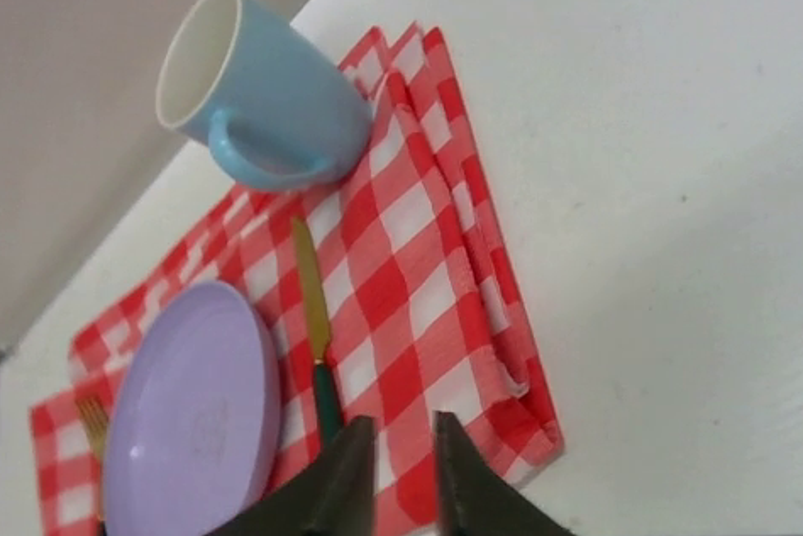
Compared with the jaws, the lilac plate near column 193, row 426 is off to the left.
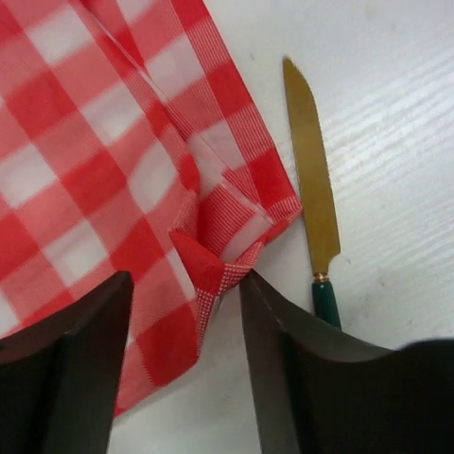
Compared with the jaws, the dark green handle is off to the right.
